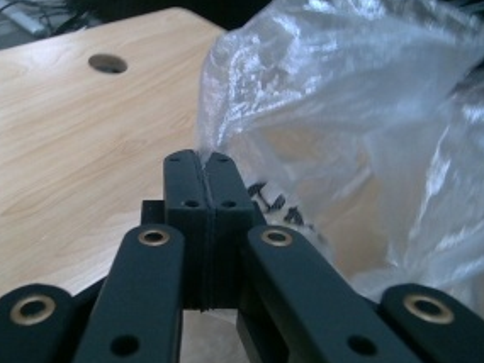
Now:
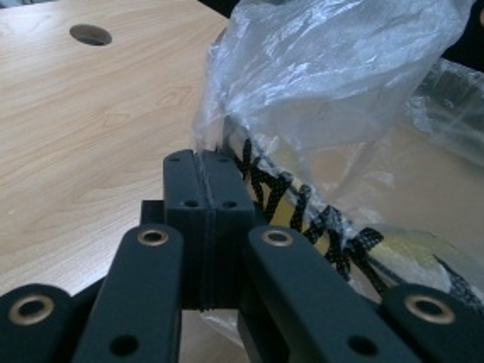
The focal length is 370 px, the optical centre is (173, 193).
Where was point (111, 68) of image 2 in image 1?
[127, 96]
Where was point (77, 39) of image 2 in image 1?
[95, 69]
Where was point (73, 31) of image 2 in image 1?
[92, 61]
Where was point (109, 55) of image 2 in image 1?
[125, 82]
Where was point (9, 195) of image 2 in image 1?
[41, 222]
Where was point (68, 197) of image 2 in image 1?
[93, 222]
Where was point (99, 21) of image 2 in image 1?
[115, 49]
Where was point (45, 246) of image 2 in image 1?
[74, 268]
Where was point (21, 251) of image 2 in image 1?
[54, 273]
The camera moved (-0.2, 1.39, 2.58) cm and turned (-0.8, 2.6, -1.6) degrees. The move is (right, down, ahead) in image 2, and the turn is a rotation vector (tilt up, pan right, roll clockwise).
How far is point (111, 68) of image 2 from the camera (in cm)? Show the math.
Match in image 1: (127, 96)
Lens distortion: small
Corrected for the turn = (127, 96) rotated by (0.8, -2.6, 1.6) degrees = (112, 88)
Shift in y = 88 - 68 = 20 px
Pixels from centre = 88 - 193 = -105 px
Depth = (focal length * move down - pixels from centre * move ahead) / shift = (370 * 1.39 - (-105) * 2.58) / 20 = (514.3 - (-270.9)) / 20 = 785.2 / 20 = 39.3 cm
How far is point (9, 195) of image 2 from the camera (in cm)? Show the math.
Match in image 1: (41, 222)
Lens distortion: small
Corrected for the turn = (41, 222) rotated by (0.8, -2.6, 1.6) degrees = (21, 213)
Shift in y = 213 - 195 = 18 px
Pixels from centre = 213 - 193 = 20 px
Depth = (focal length * move down - pixels from centre * move ahead) / shift = (370 * 1.39 - 20 * 2.58) / 18 = (514.3 - 51.6) / 18 = 462.7 / 18 = 25.7 cm
